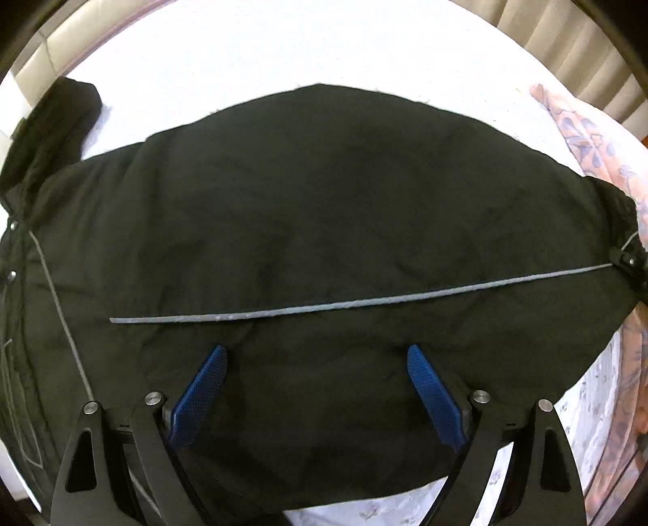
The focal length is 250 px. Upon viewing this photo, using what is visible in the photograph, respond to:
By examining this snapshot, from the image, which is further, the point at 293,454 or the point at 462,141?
the point at 462,141

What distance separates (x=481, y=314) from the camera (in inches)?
4.84

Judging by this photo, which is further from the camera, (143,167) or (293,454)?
(143,167)

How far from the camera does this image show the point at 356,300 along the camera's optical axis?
12.4 centimetres

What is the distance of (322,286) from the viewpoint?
12.5 centimetres

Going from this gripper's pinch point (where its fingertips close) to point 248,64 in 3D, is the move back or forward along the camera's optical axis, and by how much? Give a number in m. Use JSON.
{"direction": "forward", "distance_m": 0.078}

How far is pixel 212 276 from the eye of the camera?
0.13 m

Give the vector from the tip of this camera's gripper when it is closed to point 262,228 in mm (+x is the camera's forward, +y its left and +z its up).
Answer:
(1, 31, 60)

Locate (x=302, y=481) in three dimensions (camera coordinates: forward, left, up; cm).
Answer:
(10.4, 1.1, -11.3)

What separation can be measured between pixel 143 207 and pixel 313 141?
0.12 meters

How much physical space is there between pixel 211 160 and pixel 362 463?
0.663 feet

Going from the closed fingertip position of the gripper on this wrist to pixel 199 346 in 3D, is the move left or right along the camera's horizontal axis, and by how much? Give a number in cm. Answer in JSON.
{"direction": "left", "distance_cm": 6.6}

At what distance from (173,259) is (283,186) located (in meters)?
0.08

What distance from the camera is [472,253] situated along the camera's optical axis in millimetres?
129

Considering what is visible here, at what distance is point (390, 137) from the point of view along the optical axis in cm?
13.8

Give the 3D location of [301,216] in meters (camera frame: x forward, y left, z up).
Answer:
(0.132, 0.011, 0.032)

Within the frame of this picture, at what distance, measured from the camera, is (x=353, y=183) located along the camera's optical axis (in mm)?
135

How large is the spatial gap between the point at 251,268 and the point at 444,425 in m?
0.11

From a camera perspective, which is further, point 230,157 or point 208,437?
point 230,157

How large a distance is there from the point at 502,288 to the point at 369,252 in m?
0.09

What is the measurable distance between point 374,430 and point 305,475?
46 millimetres

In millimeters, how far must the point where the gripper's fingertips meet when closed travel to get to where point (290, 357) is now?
19

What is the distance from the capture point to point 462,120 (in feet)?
0.48

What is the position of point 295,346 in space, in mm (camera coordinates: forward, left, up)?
(121, 13, -36)

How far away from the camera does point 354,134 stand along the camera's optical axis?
137 mm
